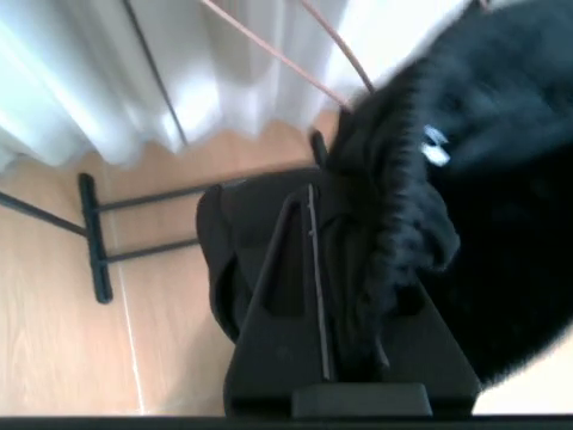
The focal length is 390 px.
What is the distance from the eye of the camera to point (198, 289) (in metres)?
1.21

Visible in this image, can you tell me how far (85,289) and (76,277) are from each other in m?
0.04

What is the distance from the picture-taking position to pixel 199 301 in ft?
3.94

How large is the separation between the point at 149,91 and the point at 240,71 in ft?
0.71

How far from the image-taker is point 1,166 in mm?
1197

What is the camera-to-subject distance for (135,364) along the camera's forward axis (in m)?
1.14

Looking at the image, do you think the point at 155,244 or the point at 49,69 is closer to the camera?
the point at 49,69

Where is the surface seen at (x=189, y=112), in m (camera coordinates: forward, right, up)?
(1.062, -0.263, 0.276)

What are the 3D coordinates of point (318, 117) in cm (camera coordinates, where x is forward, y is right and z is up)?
(136.6, 10.9, 34.1)

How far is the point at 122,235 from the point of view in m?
1.23

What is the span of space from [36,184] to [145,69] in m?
0.69

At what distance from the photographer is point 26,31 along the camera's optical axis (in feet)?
2.19

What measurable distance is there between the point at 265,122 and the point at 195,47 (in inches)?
18.97

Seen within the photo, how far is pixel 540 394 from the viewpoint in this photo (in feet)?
4.10

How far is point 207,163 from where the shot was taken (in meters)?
1.31

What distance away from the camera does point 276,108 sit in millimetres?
1305

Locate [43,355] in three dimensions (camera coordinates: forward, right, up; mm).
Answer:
(1119, -691, -400)

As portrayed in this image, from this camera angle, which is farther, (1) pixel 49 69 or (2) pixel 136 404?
(2) pixel 136 404

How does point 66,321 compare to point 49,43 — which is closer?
point 49,43

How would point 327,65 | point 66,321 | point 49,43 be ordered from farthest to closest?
point 66,321 > point 327,65 > point 49,43

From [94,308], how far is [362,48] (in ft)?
3.53

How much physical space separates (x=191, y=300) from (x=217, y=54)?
27.92 inches

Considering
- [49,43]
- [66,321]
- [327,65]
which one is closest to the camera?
[49,43]
